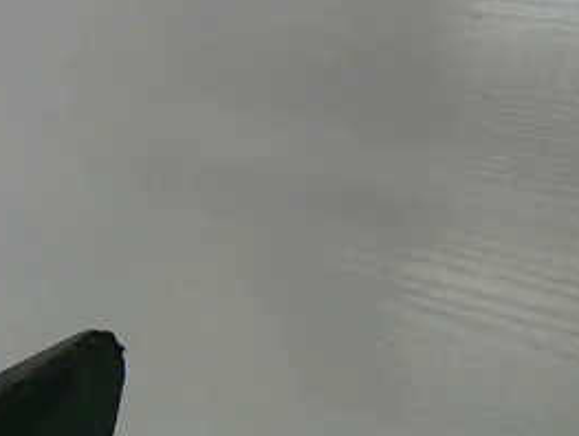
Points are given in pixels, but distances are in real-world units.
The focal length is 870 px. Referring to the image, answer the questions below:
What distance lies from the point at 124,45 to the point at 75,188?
0.068 metres

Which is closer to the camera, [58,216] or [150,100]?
[150,100]

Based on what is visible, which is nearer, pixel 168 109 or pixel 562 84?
pixel 562 84

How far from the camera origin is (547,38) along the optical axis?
0.840 ft

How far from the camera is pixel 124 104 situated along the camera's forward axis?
0.359m

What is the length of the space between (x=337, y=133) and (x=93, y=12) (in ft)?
0.400

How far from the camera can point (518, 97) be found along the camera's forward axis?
0.264m

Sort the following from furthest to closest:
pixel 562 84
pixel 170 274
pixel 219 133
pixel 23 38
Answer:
1. pixel 23 38
2. pixel 170 274
3. pixel 219 133
4. pixel 562 84

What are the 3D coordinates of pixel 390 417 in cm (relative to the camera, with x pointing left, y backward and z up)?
(-3.7, -31.0, -7.2)

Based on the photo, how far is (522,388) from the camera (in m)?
0.279

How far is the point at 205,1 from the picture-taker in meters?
0.328

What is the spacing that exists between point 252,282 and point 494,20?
0.136 m

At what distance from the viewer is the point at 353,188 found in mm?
304

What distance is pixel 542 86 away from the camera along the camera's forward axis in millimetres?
259

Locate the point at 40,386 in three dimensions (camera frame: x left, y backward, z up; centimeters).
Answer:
(3.3, -12.1, -2.3)

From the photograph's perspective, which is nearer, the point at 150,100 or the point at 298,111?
the point at 298,111

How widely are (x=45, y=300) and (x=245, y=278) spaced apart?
116 mm

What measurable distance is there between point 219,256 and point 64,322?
0.098 meters

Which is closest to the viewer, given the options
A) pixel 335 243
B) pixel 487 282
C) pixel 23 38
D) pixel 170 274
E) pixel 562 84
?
pixel 562 84

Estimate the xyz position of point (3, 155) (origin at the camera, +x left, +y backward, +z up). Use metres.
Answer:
(0.126, -0.406, 0.028)

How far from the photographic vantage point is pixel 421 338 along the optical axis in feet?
0.975

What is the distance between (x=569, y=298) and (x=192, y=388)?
16.7 cm

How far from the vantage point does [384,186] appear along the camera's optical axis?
0.297 m
